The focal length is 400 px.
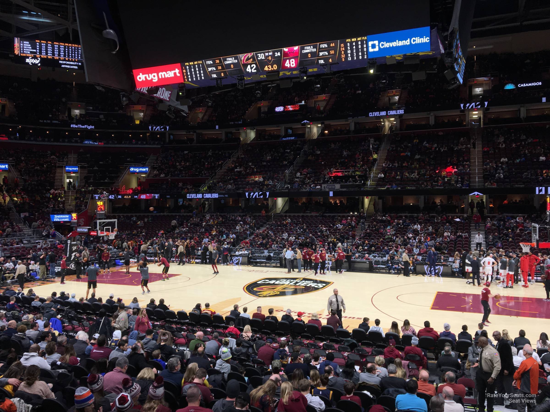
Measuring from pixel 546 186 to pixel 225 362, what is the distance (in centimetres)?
2686

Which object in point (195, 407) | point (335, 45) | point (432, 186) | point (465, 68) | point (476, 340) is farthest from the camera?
point (465, 68)

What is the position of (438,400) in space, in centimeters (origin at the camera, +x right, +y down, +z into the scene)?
(204, 243, 496)

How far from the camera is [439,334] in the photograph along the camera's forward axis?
10.2 m

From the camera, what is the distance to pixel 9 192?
3788cm

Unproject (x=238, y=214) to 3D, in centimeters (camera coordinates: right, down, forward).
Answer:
(-343, 78, 3716)

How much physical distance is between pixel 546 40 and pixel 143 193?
40.0 m

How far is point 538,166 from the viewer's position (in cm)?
2859

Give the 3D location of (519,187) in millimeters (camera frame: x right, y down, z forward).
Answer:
(16697, -1275, 27188)

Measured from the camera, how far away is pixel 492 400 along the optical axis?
7.11 m

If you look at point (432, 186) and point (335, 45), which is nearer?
point (335, 45)

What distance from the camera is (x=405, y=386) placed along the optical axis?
6.42 meters

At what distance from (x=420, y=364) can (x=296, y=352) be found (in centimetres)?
264

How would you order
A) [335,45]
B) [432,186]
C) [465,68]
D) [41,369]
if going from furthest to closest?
[465,68] → [432,186] → [335,45] → [41,369]

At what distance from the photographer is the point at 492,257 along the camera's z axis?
747 inches

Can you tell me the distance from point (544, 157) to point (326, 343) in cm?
2791

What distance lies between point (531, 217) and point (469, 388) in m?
23.1

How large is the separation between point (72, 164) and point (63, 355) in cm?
4129

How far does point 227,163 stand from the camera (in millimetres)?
42594

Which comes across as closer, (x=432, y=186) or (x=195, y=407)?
(x=195, y=407)

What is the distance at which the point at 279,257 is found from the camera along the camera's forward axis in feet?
83.9

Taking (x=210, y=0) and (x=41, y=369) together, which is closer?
(x=41, y=369)

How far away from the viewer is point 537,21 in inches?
1236
